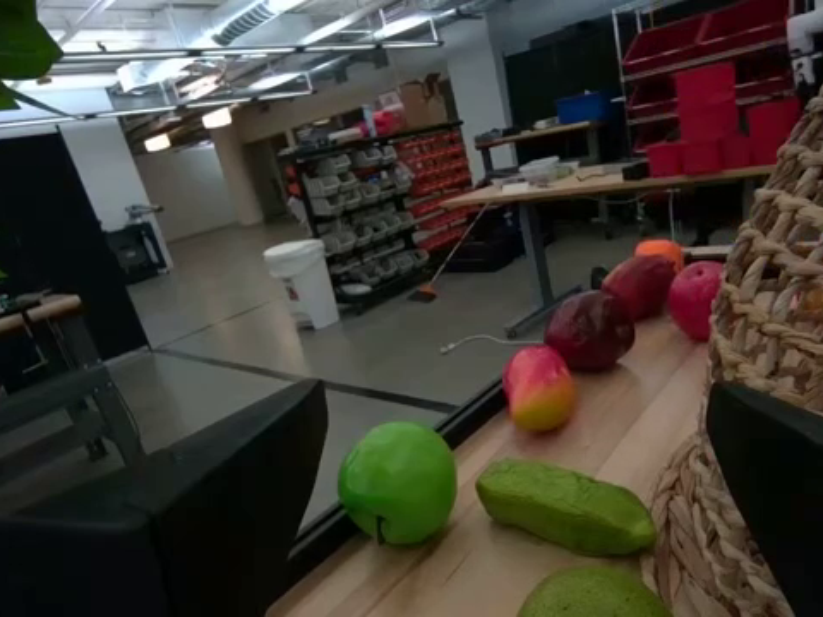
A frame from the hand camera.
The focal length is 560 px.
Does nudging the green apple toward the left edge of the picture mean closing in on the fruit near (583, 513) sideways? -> no
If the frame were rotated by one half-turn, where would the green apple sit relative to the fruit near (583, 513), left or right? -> right
